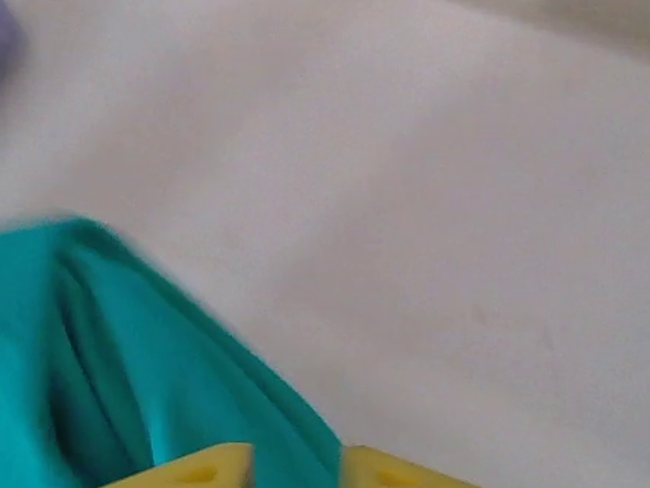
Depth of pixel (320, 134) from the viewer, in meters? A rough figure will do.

approx. 0.43 m

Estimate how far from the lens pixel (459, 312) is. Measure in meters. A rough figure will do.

approx. 0.38 m

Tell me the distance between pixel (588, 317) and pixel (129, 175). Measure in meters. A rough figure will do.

approx. 0.32 m

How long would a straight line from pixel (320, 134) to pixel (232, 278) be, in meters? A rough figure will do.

approx. 0.12 m

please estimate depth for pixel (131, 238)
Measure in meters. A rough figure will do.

approx. 0.41 m

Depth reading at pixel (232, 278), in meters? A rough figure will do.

approx. 0.40 m

